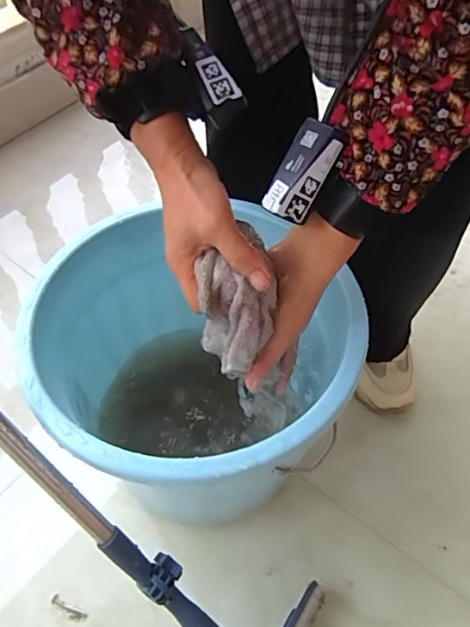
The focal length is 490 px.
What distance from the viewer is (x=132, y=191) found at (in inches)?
63.05

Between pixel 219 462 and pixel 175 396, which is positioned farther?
pixel 175 396

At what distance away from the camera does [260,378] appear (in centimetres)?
43.2

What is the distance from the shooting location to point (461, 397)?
2.374ft

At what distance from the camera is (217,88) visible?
378mm

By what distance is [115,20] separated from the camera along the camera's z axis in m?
0.342

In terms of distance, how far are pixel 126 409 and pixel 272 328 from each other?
0.919 feet

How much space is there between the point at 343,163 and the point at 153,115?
0.464 ft

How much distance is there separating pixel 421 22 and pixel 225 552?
559 mm

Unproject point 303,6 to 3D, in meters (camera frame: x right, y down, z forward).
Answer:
(0.053, -0.240, 0.407)

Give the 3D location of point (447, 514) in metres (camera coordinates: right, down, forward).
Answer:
(0.268, 0.257, 0.626)

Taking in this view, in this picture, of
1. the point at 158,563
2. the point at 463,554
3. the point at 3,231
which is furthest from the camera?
the point at 3,231

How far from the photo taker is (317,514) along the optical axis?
624mm

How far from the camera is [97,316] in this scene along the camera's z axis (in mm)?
568

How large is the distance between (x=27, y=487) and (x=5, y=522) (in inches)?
2.03

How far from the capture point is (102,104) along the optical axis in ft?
1.158

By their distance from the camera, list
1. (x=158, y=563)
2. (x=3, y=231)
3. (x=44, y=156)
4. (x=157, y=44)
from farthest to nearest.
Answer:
(x=3, y=231)
(x=44, y=156)
(x=158, y=563)
(x=157, y=44)

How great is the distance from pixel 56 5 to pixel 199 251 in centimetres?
18.9

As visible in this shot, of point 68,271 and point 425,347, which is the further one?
point 425,347

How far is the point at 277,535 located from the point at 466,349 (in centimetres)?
40.6

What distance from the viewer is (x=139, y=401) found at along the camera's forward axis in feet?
2.033

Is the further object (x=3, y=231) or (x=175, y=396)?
(x=3, y=231)

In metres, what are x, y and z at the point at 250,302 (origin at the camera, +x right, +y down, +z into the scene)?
(0.011, -0.008, 0.379)
